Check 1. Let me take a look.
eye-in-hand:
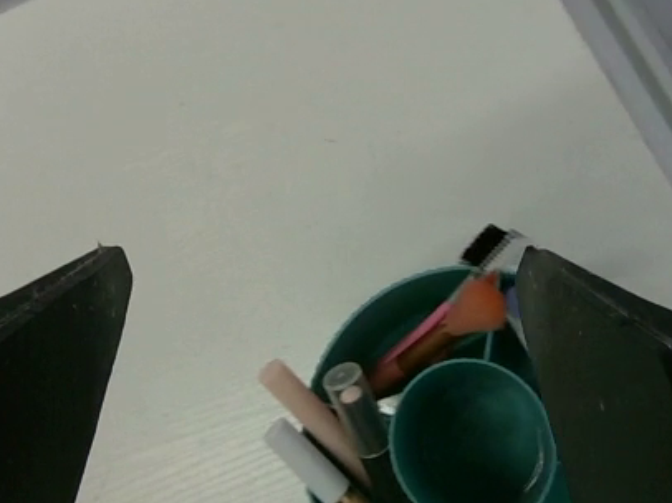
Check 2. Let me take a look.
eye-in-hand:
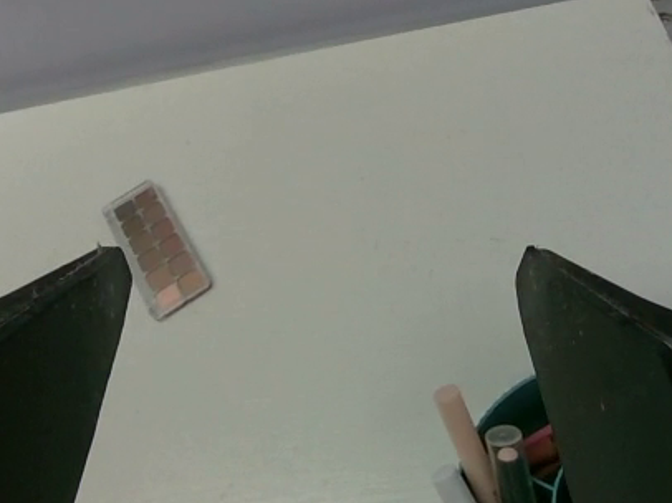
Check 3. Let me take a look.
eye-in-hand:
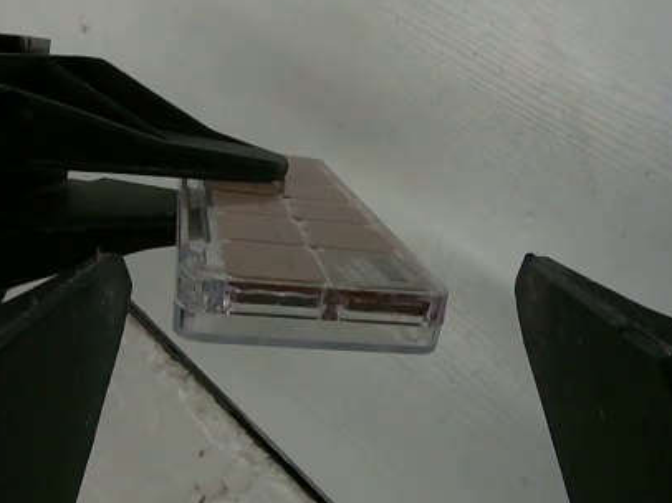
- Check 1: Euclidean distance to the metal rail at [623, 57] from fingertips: 356 mm
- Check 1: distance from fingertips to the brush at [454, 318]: 154 mm
